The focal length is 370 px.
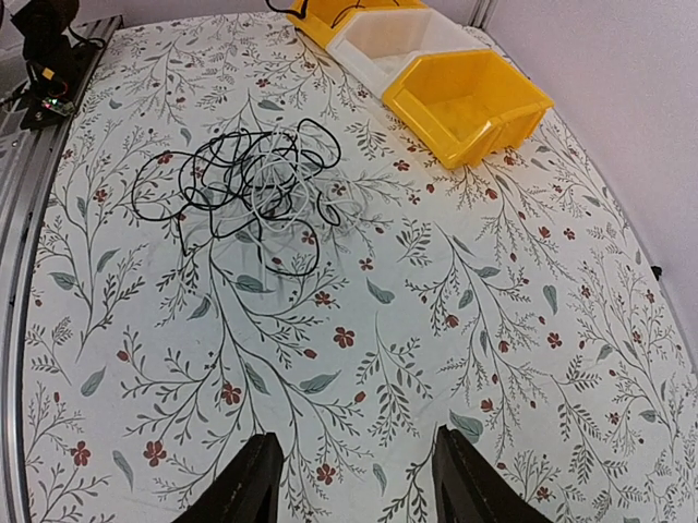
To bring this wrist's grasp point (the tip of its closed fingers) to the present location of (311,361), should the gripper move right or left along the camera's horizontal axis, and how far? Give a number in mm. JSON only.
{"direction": "left", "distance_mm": 30}

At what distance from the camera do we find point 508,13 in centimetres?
59.1

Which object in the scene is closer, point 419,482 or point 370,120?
point 419,482

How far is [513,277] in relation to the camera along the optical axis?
336mm

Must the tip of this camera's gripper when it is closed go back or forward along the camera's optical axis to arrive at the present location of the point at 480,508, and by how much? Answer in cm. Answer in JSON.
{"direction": "back", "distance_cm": 3.4}

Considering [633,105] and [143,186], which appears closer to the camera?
[143,186]

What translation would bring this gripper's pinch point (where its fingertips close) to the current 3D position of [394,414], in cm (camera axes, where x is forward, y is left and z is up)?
(16.4, -3.1, -6.3)

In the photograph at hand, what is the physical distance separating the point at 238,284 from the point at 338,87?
0.290m

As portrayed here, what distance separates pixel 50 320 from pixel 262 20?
53.1 cm

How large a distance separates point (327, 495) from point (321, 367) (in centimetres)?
9.5

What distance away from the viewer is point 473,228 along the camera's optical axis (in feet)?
1.174

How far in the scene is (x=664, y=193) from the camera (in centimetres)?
37.8

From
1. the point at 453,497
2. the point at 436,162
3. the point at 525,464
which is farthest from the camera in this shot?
the point at 436,162

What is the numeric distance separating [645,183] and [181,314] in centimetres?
59.0

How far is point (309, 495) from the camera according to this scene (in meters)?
0.219

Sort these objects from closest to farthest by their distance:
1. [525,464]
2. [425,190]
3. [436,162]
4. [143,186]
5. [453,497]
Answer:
[453,497] → [525,464] → [143,186] → [425,190] → [436,162]

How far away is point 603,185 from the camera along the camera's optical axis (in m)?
0.445

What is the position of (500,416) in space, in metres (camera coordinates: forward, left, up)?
(0.267, -0.122, -0.128)

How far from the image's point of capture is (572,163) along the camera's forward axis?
453mm

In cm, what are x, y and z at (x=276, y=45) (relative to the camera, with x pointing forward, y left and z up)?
(47.3, 10.8, 31.1)

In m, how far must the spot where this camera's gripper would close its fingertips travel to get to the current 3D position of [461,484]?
0.033

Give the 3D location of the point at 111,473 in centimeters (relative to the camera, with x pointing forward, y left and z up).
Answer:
(19.7, 17.1, -15.4)

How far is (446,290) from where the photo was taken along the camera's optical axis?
31.7 centimetres

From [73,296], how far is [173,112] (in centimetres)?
23.7

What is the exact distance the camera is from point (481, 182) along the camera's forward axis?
1.290ft

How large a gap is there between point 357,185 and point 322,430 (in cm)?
22.6

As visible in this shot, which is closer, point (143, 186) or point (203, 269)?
point (203, 269)
